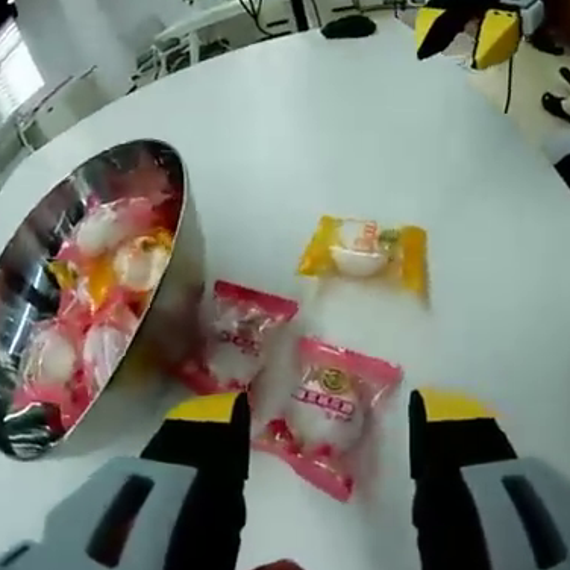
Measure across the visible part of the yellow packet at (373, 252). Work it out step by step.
Actual size ~ 6.8 cm
Edge pixels: (310, 241), (425, 262)
Size in pixels = sqrt((425 - 310)**2 + (262 - 241)**2) = 117 px
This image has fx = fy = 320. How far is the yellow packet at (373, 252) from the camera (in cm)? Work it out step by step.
Distance = focal length * actual size / size in pixels = 320 * 6.8 / 117 = 18.6 cm
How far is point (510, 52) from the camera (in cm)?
15.2
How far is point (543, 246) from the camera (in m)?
0.173
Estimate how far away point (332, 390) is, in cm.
13.0
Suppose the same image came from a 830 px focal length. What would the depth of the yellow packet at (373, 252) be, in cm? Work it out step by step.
Distance = focal length * actual size / size in pixels = 830 * 6.8 / 117 = 48.2 cm
